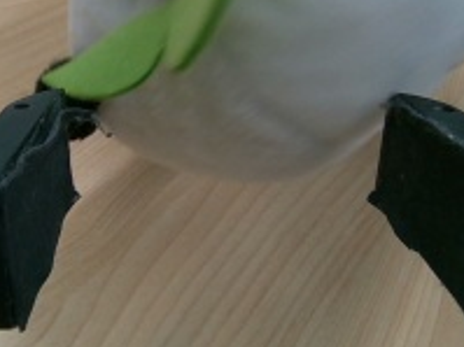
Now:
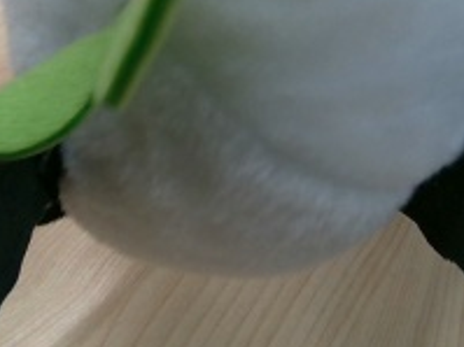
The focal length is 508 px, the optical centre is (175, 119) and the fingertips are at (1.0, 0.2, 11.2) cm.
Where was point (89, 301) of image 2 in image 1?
[93, 242]
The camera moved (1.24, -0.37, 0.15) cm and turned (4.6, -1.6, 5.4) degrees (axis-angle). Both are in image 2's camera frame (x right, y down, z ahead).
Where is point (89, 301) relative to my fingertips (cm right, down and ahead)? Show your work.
Same point in image 1: (93, 242)
Lens distortion: small
Corrected for the turn = (93, 242) rotated by (-4.6, 1.6, -5.4) degrees = (120, 292)
Disparity in x = 120 - 89 = 31 px
Pixels from centre = 120 - 175 = -55 px
Depth = (focal length * move right - pixels from centre * move ahead) / disparity = (508 * 1.24 - (-55) * 0.15) / 31 = (629.92 - (-8.25)) / 31 = 638.17 / 31 = 20.6 cm
Right of the camera = (x - centre x) * depth / focal length = (89 - 175) * 20.6 / 508 = -3.5 cm
Down from the camera = (y - centre y) * depth / focal length = (301 - 119) * 20.6 / 508 = 7.4 cm
From the fingertips = (right, down, depth) - fingertips = (-3.5, 7.4, 20.6) - (1.0, 0.2, 11.2) = (-4.5, 7.2, 9.4) cm
Would the fingertips close on that exact spot? no
